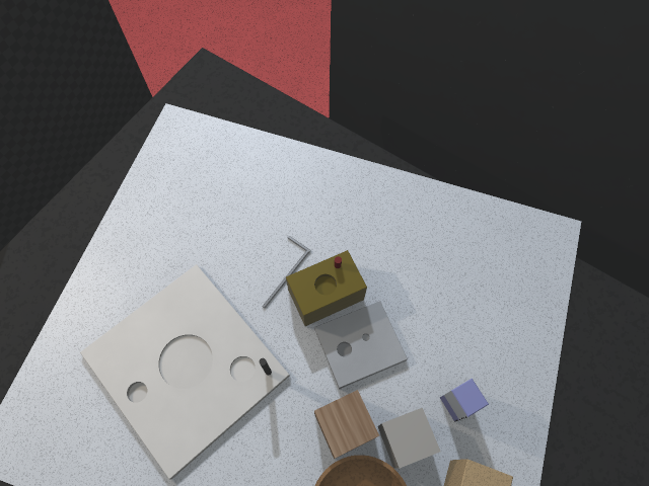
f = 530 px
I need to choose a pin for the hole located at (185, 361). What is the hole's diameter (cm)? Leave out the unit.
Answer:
5
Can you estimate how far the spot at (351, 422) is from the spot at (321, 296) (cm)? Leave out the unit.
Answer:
12
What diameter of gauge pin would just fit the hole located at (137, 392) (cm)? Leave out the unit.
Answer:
2
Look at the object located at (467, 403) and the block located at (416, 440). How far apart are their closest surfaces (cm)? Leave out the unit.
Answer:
3
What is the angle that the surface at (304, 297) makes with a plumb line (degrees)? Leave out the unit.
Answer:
90
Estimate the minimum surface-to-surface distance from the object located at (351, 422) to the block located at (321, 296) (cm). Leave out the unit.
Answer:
8
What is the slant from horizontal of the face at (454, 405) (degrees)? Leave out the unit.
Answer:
89
